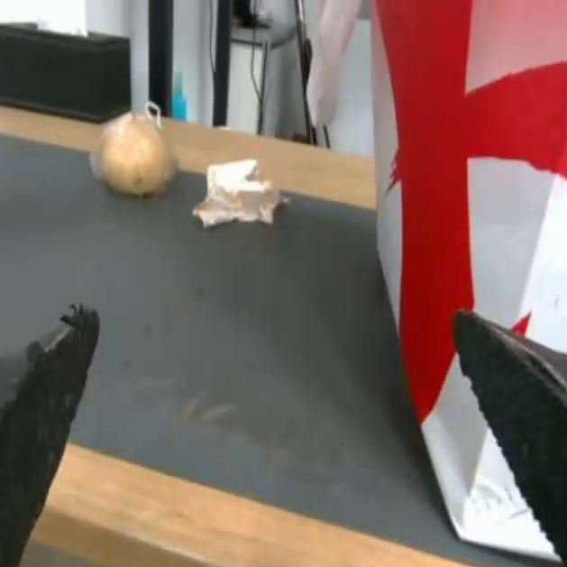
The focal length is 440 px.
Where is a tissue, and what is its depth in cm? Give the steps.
Location: (239, 194)
Edge pixels: (205, 194), (278, 190)
Apparent size = √((278 − 205)² + (194 − 190)²) = 73 px
Physical size ≈ 8.4 cm
Distance = focal length × physical size / apparent size = 440 × 8.4 / 73 = 50.6 cm
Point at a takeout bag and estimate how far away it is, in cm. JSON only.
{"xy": [534, 180], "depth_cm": 15.8}
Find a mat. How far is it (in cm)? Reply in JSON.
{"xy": [172, 271], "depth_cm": 38.3}
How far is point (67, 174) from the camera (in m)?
0.522
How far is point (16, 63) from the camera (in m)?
0.743
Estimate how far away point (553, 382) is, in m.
0.089
